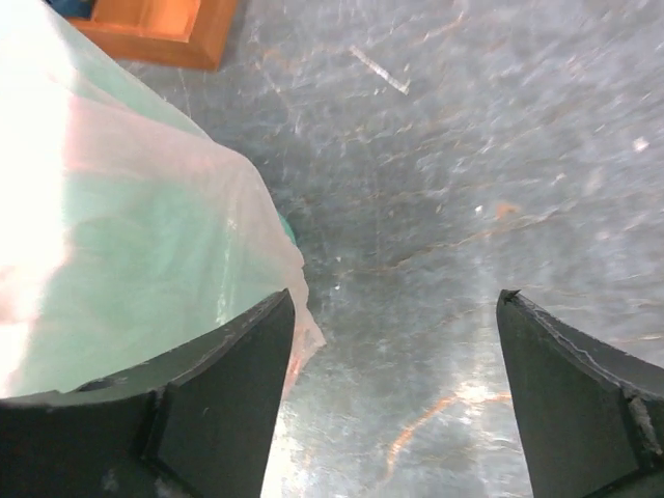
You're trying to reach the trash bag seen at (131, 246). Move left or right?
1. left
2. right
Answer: 1.
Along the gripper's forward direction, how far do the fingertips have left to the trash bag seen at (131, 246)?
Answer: 0.6cm
